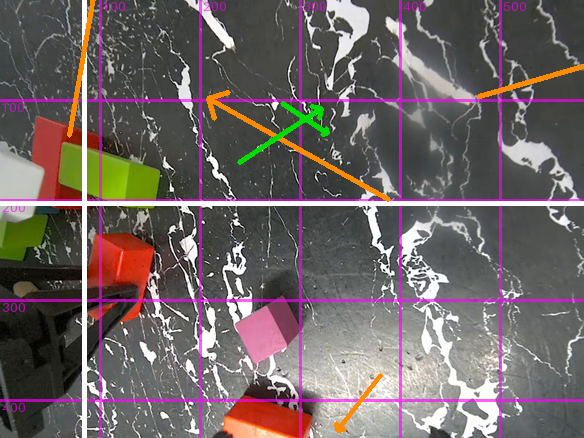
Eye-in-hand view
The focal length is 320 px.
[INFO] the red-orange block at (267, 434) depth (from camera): 22.3 cm
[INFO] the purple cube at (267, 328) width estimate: 3.9 cm
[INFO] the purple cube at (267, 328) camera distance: 21.3 cm
